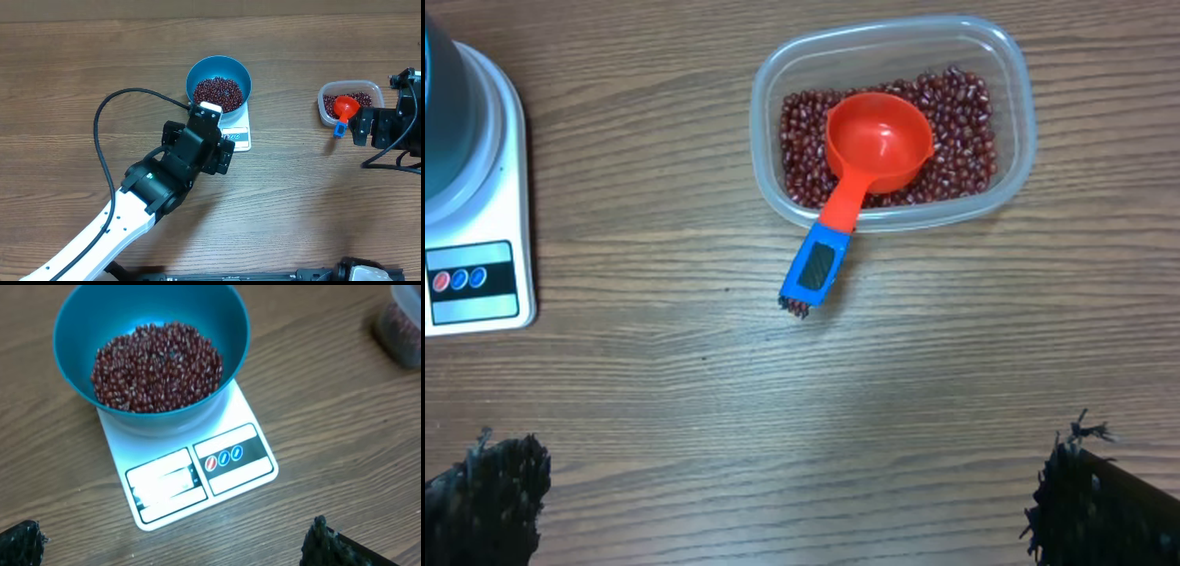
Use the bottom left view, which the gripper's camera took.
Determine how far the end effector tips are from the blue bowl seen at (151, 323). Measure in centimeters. 27.0 cm away.
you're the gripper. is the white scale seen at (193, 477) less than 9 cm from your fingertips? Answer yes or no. no
